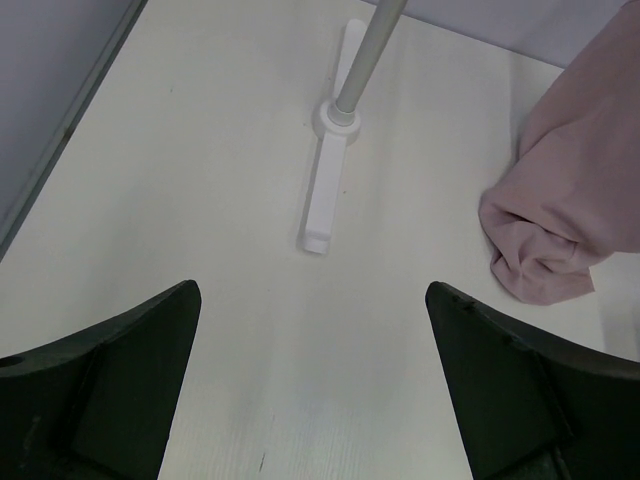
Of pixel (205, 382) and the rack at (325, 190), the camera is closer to pixel (205, 382).
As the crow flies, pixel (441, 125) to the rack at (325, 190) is 0.23 m.
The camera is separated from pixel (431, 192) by 0.51 m.
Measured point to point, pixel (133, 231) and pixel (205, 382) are 0.17 m apart.
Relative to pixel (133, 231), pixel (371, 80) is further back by 0.16 m.
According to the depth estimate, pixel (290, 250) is 0.43 m from the camera.
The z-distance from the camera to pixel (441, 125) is 0.56 m.
